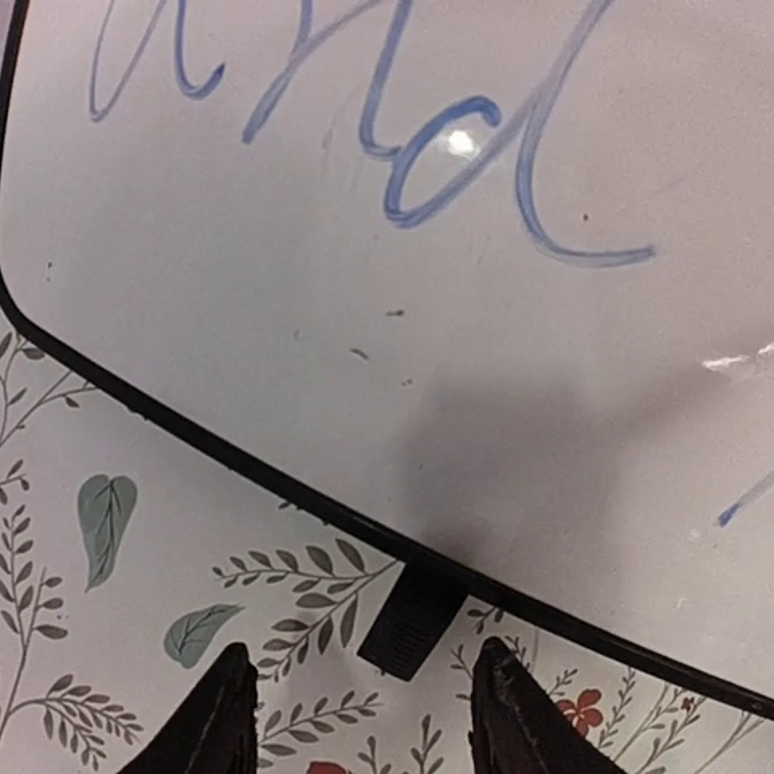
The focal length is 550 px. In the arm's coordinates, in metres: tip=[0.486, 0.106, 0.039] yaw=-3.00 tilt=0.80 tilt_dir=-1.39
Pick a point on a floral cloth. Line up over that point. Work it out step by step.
Floral cloth: at (47, 563)
Where the gripper would land: (369, 647)
Error right in the picture ≈ -0.089 m
Error up in the picture ≈ 0.018 m
Picture right, in the arm's axes = (cos(yaw), sin(yaw)) = (cos(-3.00), sin(-3.00)) = (-0.990, -0.141)
Picture up, in the arm's axes = (-sin(yaw), cos(yaw)) = (0.141, -0.990)
Move = error right · picture right + error up · picture up = -0.089 · (-0.990, -0.141) + 0.018 · (0.141, -0.990) = (0.091, -0.005) m
Goal = tip + move = (0.486, 0.106) + (0.091, -0.005) = (0.577, 0.101) m
Distance to move = √(0.091² + (-0.005)²) = 0.091 m
Already lined up (within 0.02 m)? 0.091 ≥ 0.02, so no
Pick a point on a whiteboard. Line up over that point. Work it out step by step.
Whiteboard: at (508, 270)
Where the gripper would land: (369, 647)
Error right in the picture ≈ 0.023 m
Error up in the picture ≈ 0.055 m
Picture right, in the arm's axes = (cos(yaw), sin(yaw)) = (cos(-3.00), sin(-3.00)) = (-0.990, -0.141)
Picture up, in the arm's axes = (-sin(yaw), cos(yaw)) = (0.141, -0.990)
Move = error right · picture right + error up · picture up = 0.023 · (-0.990, -0.141) + 0.055 · (0.141, -0.990) = (-0.015, -0.058) m
Goal = tip + move = (0.486, 0.106) + (-0.015, -0.058) = (0.471, 0.048) m
Distance to move = √((-0.015)² + (-0.058)²) = 0.060 m
Already lined up (within 0.02 m)? 0.060 ≥ 0.02, so no
